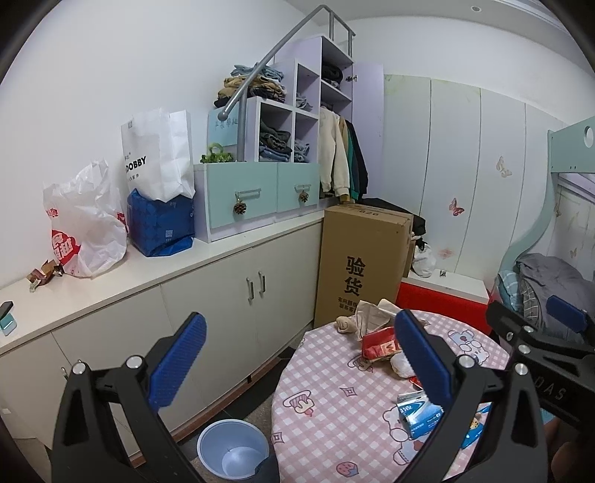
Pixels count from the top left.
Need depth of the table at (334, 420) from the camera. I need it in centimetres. approximately 28.8 centimetres
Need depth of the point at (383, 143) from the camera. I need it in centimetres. approximately 152.5 centimetres
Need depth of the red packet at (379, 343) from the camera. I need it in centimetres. approximately 38.1 centimetres
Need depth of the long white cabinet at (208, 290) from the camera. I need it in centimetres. approximately 72.4 centimetres
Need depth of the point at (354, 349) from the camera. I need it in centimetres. approximately 44.8 centimetres
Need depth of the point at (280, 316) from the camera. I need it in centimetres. approximately 114.7 centimetres
